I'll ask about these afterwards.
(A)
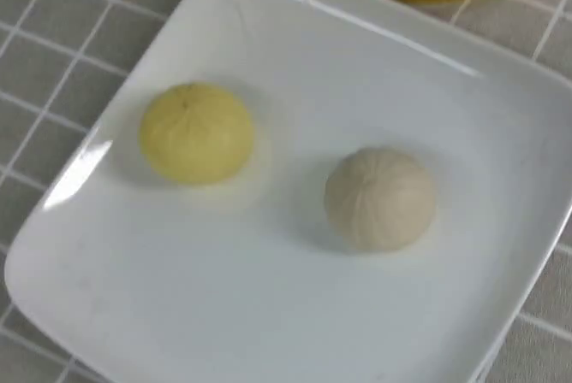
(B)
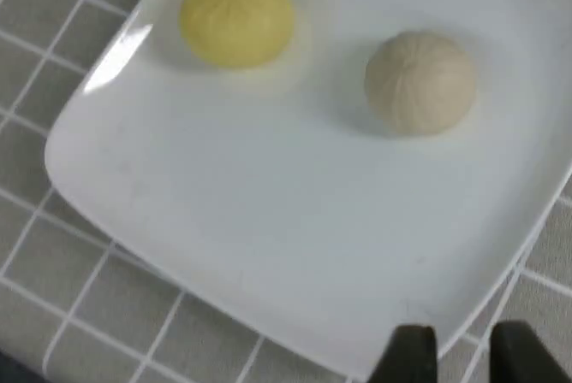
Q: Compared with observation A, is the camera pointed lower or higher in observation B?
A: Lower.
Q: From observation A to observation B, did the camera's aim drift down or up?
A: Down.
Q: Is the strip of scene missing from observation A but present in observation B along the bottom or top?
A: Bottom.
